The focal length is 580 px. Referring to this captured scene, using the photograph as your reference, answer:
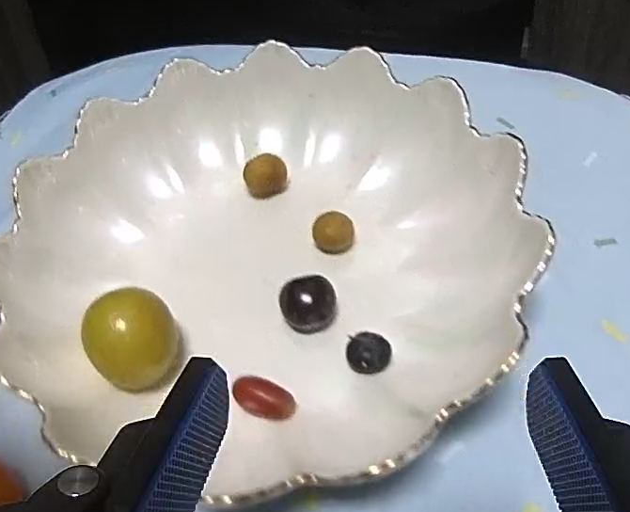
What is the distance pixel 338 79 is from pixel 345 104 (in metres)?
0.02

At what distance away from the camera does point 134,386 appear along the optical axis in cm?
26.3

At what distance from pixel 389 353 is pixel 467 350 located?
4.1cm

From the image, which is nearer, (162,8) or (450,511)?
(450,511)

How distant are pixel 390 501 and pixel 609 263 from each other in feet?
0.59

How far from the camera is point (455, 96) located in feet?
1.02

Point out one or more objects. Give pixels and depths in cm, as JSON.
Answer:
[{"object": "red cherry tomato", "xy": [263, 397], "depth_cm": 25.6}]

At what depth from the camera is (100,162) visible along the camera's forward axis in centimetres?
33.4

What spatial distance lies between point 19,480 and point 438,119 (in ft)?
0.99

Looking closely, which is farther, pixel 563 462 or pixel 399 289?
pixel 399 289

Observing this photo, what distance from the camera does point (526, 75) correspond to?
1.365 ft

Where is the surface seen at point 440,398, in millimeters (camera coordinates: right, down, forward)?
(49, 58, 225)

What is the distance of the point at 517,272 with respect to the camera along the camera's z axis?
247mm

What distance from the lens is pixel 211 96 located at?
1.173 feet

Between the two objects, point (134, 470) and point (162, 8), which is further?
point (162, 8)

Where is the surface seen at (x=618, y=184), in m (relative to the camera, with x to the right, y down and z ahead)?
(0.195, -0.044, 0.336)

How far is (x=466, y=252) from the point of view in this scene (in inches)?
11.47

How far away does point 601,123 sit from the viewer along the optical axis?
368mm
